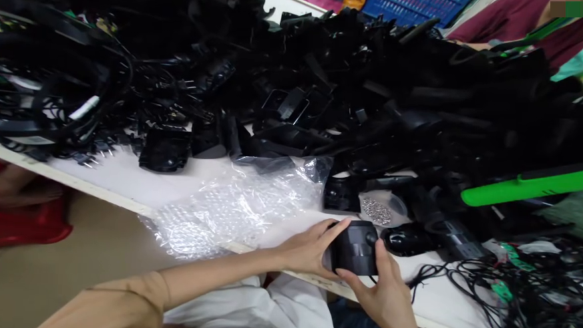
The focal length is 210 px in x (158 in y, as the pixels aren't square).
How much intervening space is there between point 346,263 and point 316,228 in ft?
0.27

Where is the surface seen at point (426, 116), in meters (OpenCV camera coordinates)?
(0.265, -0.118, 0.458)

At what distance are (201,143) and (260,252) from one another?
0.31m

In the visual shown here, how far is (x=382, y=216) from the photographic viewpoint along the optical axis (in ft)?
1.38

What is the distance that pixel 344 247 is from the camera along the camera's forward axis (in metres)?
0.32

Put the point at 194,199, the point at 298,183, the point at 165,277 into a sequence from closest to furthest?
the point at 165,277 → the point at 194,199 → the point at 298,183

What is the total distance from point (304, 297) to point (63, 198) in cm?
106.3

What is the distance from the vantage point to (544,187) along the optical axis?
0.26 meters

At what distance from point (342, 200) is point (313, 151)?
0.473 ft

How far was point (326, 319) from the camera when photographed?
1.220 ft

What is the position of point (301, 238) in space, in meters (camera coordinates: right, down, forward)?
(0.017, 0.160, 0.321)

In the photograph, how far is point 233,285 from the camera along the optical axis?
0.39 meters

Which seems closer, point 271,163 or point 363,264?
point 363,264

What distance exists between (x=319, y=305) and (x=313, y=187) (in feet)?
1.12

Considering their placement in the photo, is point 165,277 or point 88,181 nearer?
point 165,277

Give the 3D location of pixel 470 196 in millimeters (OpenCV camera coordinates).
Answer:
(267, 65, 323)

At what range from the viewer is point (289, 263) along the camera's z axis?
0.28m

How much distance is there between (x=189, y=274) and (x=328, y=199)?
0.972 ft

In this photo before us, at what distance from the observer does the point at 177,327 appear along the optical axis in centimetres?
29.0

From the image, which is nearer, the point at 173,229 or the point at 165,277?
the point at 165,277

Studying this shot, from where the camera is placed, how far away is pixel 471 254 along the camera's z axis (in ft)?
1.24

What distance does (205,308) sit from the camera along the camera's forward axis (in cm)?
33.3

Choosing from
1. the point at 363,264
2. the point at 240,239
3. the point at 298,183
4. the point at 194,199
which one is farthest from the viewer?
the point at 298,183
